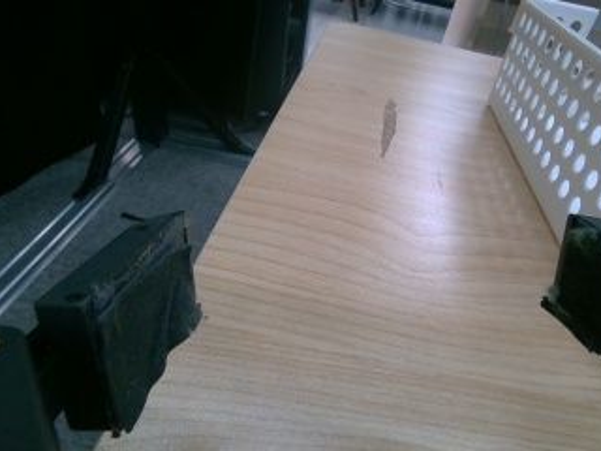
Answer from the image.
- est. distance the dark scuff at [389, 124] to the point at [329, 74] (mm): 83
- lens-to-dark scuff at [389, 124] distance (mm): 269
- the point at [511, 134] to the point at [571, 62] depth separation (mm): 69
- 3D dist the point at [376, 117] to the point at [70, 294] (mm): 243
